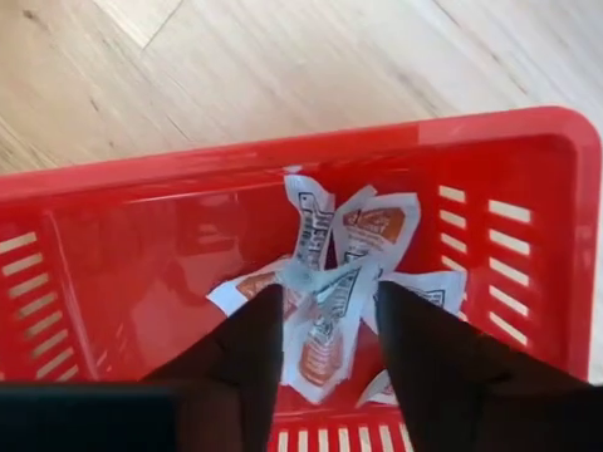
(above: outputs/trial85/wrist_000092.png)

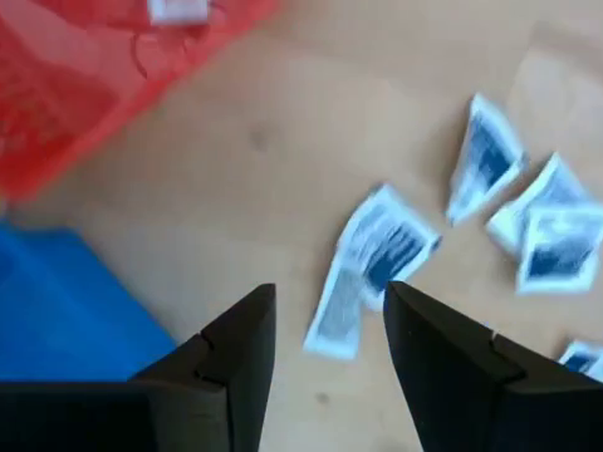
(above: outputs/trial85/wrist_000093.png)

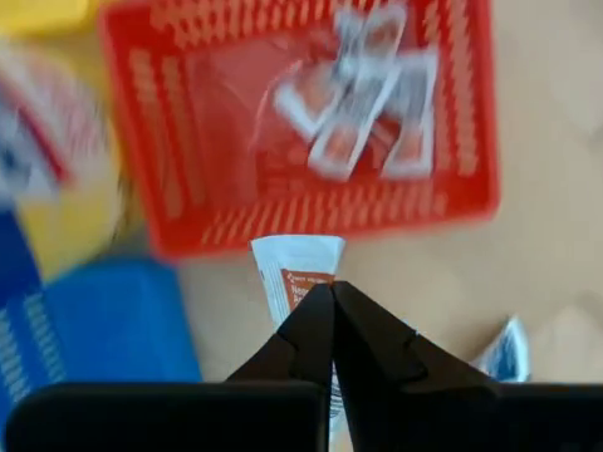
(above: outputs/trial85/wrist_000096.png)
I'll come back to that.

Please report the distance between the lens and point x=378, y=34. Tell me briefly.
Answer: That's 19.4 cm.
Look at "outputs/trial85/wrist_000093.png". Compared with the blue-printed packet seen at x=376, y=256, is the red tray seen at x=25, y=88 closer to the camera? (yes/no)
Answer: yes
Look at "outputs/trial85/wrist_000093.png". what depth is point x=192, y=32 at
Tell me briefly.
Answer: Close to 17.4 cm.
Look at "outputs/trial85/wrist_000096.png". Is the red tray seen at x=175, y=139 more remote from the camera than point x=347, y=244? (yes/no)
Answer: no
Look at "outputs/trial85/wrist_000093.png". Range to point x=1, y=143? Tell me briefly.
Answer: I'd estimate 13.9 cm.
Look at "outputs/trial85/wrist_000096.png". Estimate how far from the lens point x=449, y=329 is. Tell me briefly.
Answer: I'd say 24.2 cm.
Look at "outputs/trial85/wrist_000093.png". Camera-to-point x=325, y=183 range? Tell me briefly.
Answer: 20.2 cm, roughly.
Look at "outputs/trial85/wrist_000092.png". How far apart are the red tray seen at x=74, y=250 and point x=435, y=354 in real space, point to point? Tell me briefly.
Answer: Best guess: 11.9 cm.
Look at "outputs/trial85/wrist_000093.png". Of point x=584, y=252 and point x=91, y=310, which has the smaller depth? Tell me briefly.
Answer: Point x=91, y=310 is nearer.
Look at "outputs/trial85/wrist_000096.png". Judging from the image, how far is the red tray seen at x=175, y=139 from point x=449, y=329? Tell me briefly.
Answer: Estimated: 18.7 cm.
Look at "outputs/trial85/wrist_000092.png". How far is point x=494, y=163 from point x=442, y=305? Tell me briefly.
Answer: Around 4.1 cm, point to point.
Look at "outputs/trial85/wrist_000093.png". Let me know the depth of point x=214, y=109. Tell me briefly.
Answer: Point x=214, y=109 sits about 18.6 cm away.
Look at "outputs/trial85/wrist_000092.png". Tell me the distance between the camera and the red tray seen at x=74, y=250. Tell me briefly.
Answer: That's 13.4 cm.
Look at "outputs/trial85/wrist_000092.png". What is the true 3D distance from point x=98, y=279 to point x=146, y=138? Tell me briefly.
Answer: 5.1 cm or so.
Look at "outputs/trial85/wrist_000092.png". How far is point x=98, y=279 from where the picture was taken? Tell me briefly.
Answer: It's roughly 13.7 cm from the lens.
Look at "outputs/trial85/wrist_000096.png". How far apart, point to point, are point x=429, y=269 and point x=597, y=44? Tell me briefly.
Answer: 13.9 cm or so.
